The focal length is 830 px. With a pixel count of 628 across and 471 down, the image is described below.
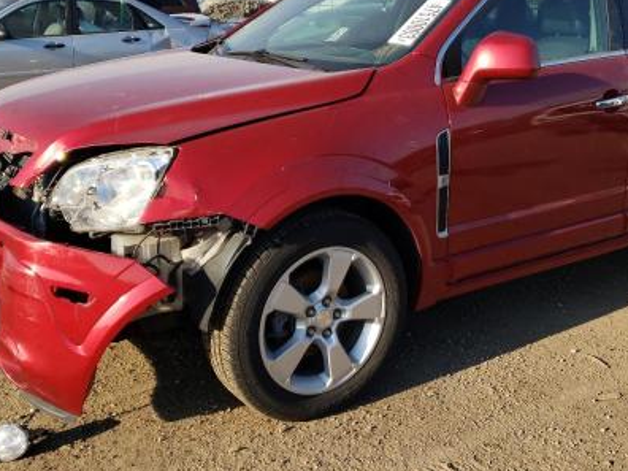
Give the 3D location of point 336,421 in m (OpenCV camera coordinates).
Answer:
(0.09, 0.71, 3.24)

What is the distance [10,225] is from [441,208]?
160cm

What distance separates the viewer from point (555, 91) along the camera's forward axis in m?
3.57

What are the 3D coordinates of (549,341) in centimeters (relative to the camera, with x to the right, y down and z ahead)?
(111, 50, 389)

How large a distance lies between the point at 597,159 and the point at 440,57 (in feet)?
3.33

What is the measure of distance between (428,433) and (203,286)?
103 centimetres

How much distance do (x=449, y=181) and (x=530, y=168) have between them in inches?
18.7

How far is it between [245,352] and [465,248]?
1.07 metres

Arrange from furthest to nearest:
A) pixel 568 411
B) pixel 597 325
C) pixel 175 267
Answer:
1. pixel 597 325
2. pixel 568 411
3. pixel 175 267

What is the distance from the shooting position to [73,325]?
2736mm

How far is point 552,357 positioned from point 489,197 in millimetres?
842

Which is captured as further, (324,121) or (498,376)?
(498,376)

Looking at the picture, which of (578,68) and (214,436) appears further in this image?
(578,68)

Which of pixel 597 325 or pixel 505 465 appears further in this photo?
pixel 597 325

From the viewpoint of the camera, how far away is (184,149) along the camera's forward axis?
9.16 feet

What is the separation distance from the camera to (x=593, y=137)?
3.74 m

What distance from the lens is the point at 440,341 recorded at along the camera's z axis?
3.87 m

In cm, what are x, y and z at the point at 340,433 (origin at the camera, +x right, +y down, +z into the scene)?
(10, 74, 314)

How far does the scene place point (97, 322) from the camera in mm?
2711

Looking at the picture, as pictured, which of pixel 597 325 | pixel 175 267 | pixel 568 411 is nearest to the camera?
pixel 175 267

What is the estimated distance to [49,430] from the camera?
3.14 meters

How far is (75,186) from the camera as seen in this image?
282 cm

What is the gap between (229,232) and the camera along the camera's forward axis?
2.83 m
